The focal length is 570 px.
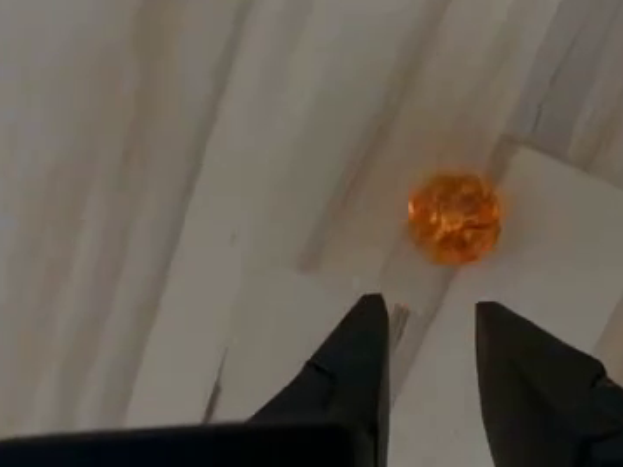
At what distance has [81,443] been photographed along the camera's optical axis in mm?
37

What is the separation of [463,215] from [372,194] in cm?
2.3

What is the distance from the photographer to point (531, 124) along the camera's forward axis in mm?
128

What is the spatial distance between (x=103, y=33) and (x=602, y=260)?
0.133 meters

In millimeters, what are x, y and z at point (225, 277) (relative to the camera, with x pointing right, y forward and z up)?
(-21, 153, -12)

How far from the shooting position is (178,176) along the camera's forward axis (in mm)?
148

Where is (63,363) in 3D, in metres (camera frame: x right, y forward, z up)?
(-0.066, 0.167, -0.035)

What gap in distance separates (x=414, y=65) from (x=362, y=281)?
0.181 ft

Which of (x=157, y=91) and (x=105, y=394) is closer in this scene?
(x=157, y=91)

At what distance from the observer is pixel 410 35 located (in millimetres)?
129

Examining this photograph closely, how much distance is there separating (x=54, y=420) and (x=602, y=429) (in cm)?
15.7

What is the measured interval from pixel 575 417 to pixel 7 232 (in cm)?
14.7

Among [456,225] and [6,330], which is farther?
[6,330]

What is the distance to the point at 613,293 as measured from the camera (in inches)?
5.30

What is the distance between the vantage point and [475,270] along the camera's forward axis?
140 millimetres

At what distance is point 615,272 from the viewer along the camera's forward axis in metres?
0.133

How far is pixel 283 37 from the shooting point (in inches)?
5.30

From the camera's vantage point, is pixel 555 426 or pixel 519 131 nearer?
pixel 555 426

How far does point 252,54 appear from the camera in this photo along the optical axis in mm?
137

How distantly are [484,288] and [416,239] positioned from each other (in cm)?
2.2

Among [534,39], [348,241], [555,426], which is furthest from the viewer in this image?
[348,241]

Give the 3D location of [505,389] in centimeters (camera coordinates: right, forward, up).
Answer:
(2.9, 8.2, -2.4)

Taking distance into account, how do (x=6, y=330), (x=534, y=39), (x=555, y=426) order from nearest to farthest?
(x=555, y=426) < (x=534, y=39) < (x=6, y=330)
